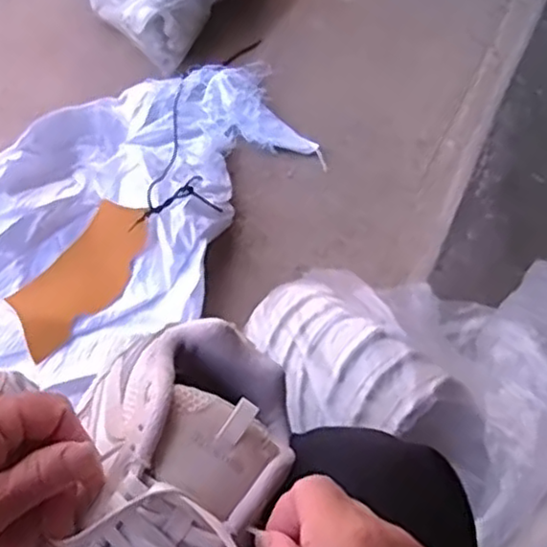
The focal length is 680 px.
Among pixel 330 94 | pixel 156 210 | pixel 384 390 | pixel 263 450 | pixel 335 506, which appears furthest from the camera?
pixel 330 94

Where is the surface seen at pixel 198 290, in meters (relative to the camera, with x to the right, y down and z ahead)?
(-0.097, 0.022, 0.874)

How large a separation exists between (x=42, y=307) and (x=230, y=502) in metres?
0.662

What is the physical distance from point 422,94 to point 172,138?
42.9cm

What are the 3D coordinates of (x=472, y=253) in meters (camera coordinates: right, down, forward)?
(0.270, -0.030, 0.979)

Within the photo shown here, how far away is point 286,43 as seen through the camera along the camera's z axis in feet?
4.016

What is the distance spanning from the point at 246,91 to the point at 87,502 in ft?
2.750

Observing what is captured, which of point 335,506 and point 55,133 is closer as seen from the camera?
point 335,506

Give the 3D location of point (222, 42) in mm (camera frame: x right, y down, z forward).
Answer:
(-103, -472, 1361)

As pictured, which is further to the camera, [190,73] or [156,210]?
[190,73]

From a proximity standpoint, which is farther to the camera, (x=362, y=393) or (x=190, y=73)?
(x=190, y=73)

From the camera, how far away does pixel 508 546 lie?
65.2 centimetres

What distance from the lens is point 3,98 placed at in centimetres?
115.4

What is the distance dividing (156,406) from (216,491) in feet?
0.168

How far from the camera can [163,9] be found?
1.128 m

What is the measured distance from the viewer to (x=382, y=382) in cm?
68.6

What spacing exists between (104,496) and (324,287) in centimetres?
46.2

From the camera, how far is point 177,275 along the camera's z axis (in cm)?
88.7

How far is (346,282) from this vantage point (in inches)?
30.55

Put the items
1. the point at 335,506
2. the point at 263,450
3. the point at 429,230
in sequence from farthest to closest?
the point at 429,230, the point at 263,450, the point at 335,506

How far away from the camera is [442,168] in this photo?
1.080 metres

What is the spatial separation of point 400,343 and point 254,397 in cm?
31.7

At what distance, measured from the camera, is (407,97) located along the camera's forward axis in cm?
115.8
